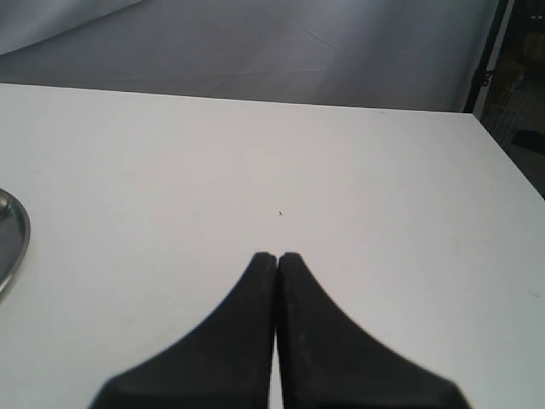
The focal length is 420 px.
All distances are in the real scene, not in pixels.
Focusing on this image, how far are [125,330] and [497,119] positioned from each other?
0.890 metres

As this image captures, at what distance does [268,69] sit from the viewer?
89.8 cm

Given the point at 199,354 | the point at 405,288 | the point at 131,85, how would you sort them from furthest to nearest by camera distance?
the point at 131,85 → the point at 405,288 → the point at 199,354

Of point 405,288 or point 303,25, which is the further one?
point 303,25

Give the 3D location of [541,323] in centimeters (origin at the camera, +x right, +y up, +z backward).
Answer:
(21.2, -10.7, -33.3)

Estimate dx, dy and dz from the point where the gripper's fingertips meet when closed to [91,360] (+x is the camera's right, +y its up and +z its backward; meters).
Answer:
(-0.120, -0.080, -0.158)

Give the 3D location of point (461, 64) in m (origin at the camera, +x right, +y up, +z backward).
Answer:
(0.394, 0.256, -0.881)

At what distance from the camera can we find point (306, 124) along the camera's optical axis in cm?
58.7

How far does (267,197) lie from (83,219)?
179mm

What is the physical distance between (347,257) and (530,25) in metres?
0.685

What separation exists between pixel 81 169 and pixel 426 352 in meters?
0.375

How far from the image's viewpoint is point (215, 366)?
0.201ft

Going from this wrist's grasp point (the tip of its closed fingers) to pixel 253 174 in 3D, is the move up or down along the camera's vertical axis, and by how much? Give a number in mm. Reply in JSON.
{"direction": "up", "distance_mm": 49}

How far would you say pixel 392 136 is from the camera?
576 mm

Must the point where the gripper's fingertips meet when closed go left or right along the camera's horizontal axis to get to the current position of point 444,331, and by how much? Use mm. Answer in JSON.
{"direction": "right", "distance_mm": 129}

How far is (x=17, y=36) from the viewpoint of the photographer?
882mm

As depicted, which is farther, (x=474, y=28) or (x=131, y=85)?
(x=131, y=85)

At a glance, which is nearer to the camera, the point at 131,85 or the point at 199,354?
the point at 199,354

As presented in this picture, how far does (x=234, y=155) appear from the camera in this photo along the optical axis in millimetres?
505

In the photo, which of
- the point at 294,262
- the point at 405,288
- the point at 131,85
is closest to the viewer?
the point at 294,262

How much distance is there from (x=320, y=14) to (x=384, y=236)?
571 mm

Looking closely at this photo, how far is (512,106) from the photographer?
89.2 centimetres

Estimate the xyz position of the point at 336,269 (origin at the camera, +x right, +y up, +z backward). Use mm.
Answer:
(57, -71, -363)

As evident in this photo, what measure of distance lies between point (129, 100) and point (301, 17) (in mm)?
411

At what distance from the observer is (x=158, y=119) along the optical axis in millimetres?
560

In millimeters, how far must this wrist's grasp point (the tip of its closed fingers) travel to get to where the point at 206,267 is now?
240

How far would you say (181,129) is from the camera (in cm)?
54.3
